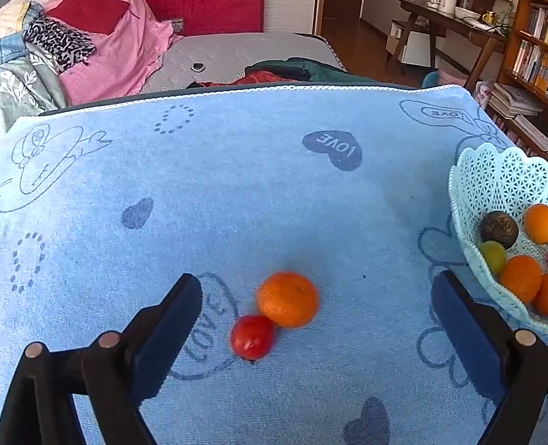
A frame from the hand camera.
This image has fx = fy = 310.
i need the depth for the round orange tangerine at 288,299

18.3 centimeters

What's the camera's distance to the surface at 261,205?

26.9 centimeters

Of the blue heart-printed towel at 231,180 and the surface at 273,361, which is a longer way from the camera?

the blue heart-printed towel at 231,180

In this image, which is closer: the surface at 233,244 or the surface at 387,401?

the surface at 387,401

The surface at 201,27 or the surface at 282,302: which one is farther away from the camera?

the surface at 201,27

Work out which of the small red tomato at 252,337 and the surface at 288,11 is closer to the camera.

the small red tomato at 252,337

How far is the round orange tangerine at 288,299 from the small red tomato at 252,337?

3.2 centimeters

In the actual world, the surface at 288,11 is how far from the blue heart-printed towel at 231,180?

314.5 centimeters

